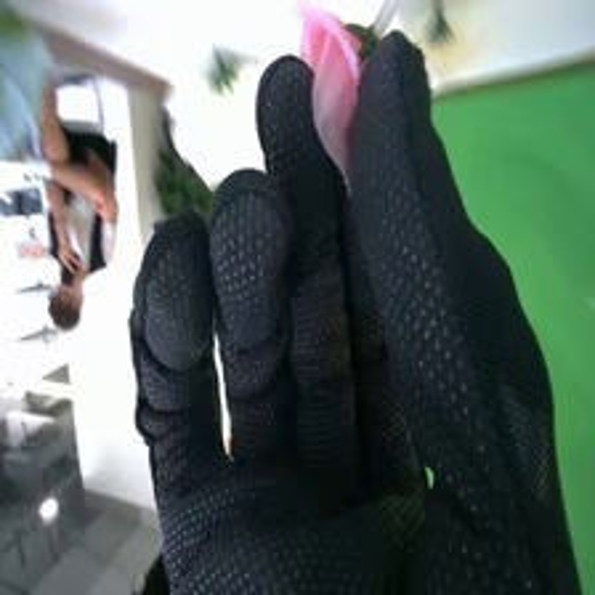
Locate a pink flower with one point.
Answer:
(330, 67)

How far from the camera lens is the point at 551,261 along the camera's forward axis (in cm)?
98.1

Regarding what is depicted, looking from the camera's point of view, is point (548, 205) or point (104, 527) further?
point (104, 527)

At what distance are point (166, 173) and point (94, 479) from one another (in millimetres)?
2217

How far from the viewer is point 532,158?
0.964 meters

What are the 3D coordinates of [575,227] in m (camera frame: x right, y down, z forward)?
(0.880, -0.123, 0.953)

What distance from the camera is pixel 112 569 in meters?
2.790

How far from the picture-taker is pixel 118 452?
3.234m

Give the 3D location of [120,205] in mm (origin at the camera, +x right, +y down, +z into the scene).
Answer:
(-1691, -475, 2811)

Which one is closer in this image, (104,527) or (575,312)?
(575,312)

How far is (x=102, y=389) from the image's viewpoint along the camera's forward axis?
10.523ft

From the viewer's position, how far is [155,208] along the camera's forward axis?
2858mm

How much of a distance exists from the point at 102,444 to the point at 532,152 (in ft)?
12.937

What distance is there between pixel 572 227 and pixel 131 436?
3.579 m

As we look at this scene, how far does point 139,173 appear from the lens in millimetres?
2671

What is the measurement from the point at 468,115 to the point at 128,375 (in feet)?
10.557

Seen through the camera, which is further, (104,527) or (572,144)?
(104,527)

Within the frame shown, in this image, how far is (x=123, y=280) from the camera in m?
2.933
